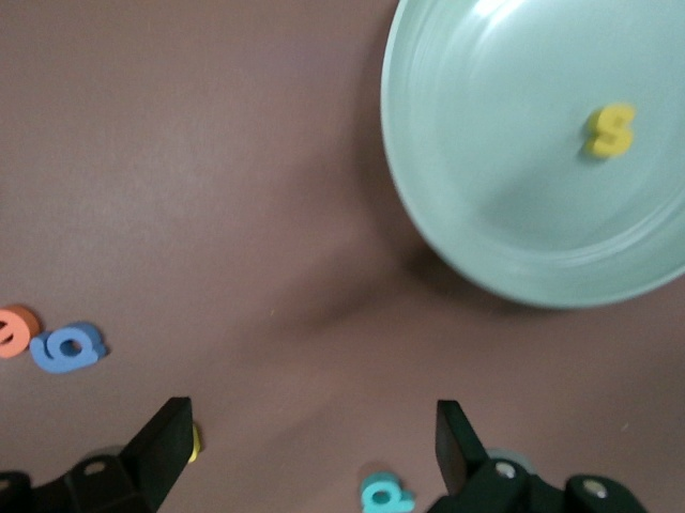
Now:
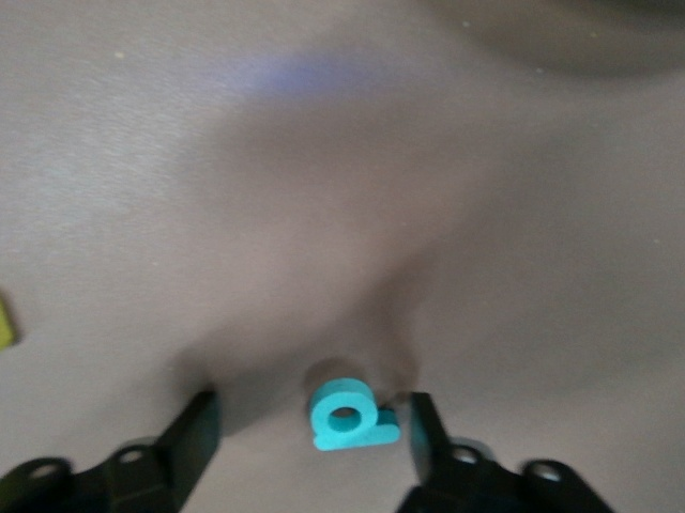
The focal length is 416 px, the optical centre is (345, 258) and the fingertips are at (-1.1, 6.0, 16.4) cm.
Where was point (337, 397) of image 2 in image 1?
[377, 484]
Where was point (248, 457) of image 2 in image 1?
out of view
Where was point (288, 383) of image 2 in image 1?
[348, 475]
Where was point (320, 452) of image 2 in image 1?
out of view
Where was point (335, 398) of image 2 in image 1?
[376, 485]
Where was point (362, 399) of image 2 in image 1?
[391, 485]
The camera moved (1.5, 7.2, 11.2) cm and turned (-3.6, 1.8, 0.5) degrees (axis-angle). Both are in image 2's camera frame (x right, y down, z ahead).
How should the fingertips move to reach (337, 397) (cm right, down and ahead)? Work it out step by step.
Same point in image 1: (377, 484)
Lens distortion: too large to triangulate
Estimated depth ≈ 14.4 cm
Right of the camera = (x - centre x) · depth / focal length = (337 - 345) · 14.4 / 416 = -0.3 cm
Down from the camera = (y - centre y) · depth / focal length = (397 - 258) · 14.4 / 416 = 4.8 cm
From the fingertips = (right, down, depth) - fingertips = (-0.3, 4.8, 14.4) - (-1.1, 6.0, 16.4) = (0.8, -1.2, -2.0) cm
Would closing now pinch that exact spot? maybe
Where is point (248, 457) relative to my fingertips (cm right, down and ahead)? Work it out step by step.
Same point in image 1: out of view, so can't triangulate
Estimated depth ≈ 15.7 cm
Right of the camera = (x - centre x) · depth / focal length = (248 - 345) · 15.7 / 416 = -3.7 cm
Down from the camera = (y - centre y) · depth / focal length = (457 - 258) · 15.7 / 416 = 7.5 cm
From the fingertips = (right, down, depth) - fingertips = (-3.7, 7.5, 15.7) - (-1.1, 6.0, 16.4) = (-2.6, 1.5, -0.7) cm
Would closing now pinch that exact spot? maybe
